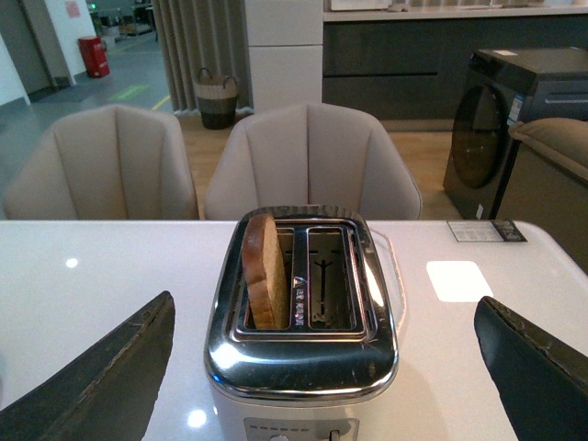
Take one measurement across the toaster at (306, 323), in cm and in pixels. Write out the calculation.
True size ~ 14.9 cm
Edges: (209, 323), (393, 323)
Size in pixels = 393 - 209 = 184 px
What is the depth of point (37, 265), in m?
0.68
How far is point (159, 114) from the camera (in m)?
0.93
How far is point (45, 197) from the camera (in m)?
0.92
